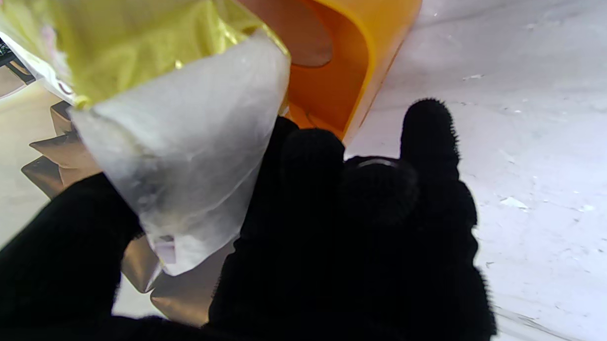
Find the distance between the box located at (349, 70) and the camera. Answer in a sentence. Seen from the camera, the box located at (349, 70) lies at a depth of 6.4 in.
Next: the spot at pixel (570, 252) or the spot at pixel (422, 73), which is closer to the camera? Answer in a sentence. For the spot at pixel (570, 252) versus the spot at pixel (422, 73), closer to the camera is the spot at pixel (422, 73).
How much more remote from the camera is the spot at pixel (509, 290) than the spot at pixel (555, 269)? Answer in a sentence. From the camera, the spot at pixel (509, 290) is more distant than the spot at pixel (555, 269) by 1.5 in.
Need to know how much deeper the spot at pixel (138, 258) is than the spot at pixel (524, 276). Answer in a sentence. The depth offset of the spot at pixel (138, 258) relative to the spot at pixel (524, 276) is 8.1 in.
